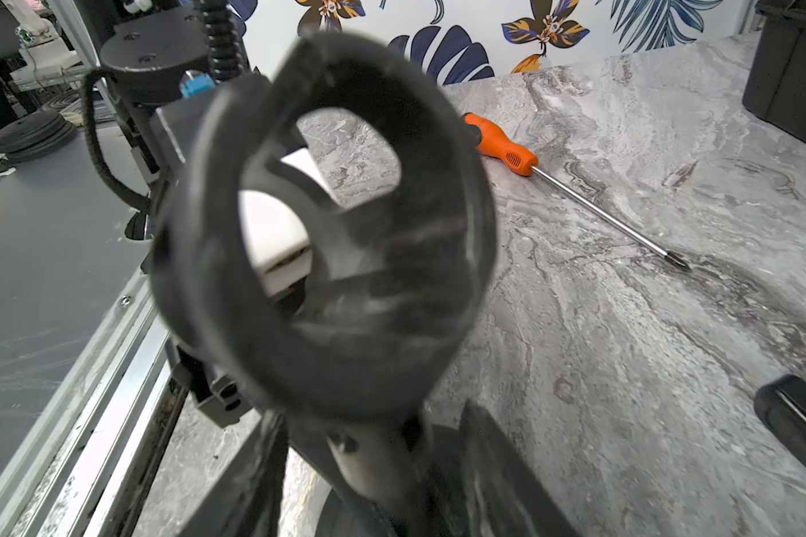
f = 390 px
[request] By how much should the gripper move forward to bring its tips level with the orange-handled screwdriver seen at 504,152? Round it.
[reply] Around 13 inches forward.
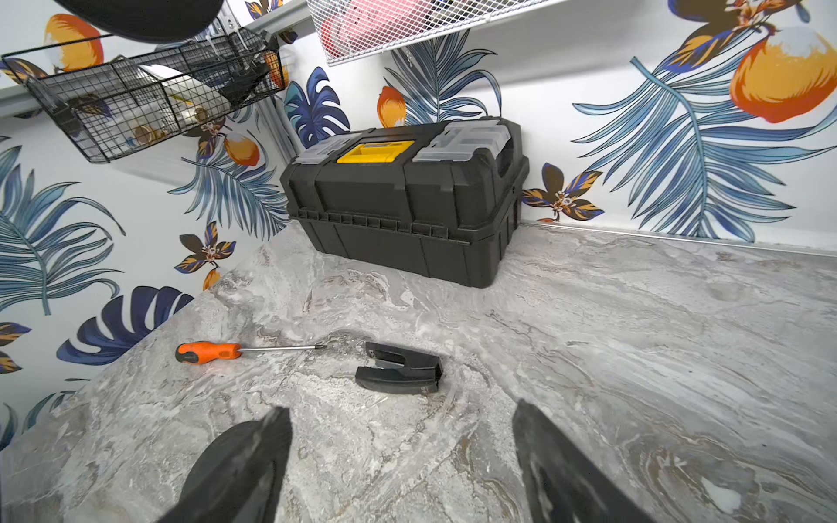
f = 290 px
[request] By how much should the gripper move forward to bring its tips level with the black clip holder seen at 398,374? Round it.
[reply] Around 7 inches forward.
